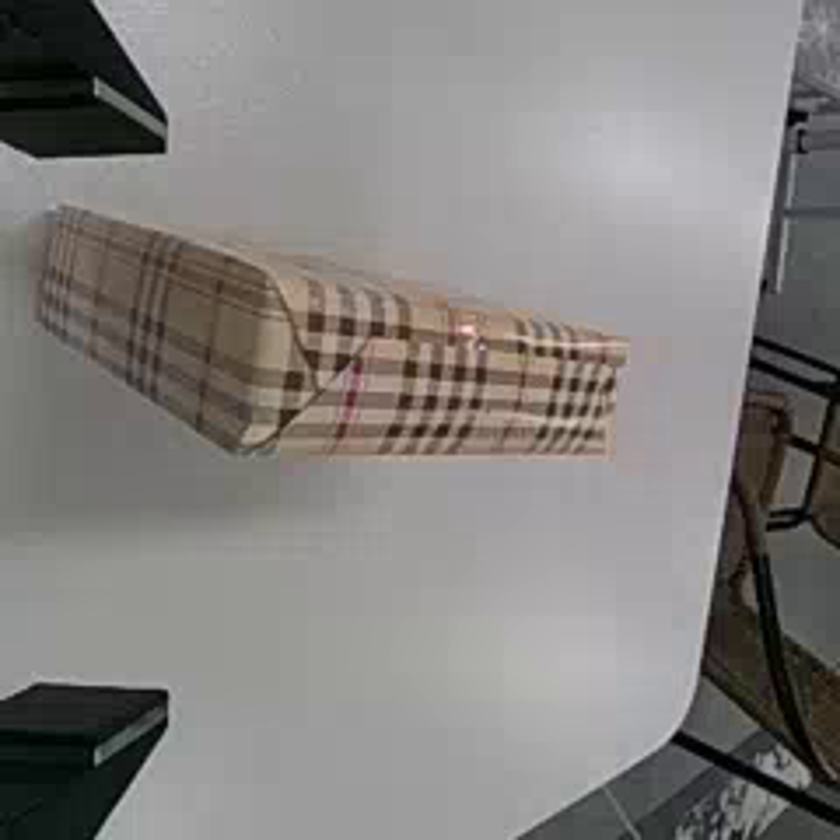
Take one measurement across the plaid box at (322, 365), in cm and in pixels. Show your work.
Real size ≈ 14.0 cm
Edges: (39, 306), (611, 426)
Apparent size = √((611 - 39)² + (426 - 306)²) = 584 px
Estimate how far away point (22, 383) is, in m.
0.188
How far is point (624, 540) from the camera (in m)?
0.407
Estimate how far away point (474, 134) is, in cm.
28.4
